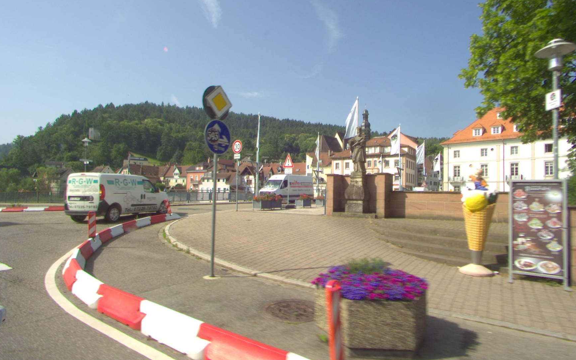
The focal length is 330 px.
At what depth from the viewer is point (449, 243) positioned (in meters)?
7.55

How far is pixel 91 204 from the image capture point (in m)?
12.0

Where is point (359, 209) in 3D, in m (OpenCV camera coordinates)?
(2.75, 1.08, 12.36)

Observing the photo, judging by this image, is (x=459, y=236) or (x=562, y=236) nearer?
(x=562, y=236)

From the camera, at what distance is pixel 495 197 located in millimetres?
5947

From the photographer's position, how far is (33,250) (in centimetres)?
746

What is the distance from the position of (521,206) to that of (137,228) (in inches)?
417

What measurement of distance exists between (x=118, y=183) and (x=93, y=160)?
12.7m

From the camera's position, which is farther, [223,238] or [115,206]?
[115,206]

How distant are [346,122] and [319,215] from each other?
1612cm

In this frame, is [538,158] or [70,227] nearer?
[70,227]

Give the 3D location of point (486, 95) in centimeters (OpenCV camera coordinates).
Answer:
(462, -189, 751)

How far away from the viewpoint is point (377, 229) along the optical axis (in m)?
9.85

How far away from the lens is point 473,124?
61.5m

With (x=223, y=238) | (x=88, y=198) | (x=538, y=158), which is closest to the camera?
(x=223, y=238)

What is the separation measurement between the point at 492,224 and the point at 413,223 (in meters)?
4.09

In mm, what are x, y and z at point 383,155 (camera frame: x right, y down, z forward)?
(22976, -5700, 77635)

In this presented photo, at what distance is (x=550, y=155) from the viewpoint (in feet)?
163

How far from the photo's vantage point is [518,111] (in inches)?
322

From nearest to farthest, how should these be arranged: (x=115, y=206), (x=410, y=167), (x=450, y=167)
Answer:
1. (x=115, y=206)
2. (x=450, y=167)
3. (x=410, y=167)

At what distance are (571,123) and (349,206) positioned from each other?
7.09 meters

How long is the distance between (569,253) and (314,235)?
5623 mm

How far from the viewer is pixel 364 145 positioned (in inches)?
502
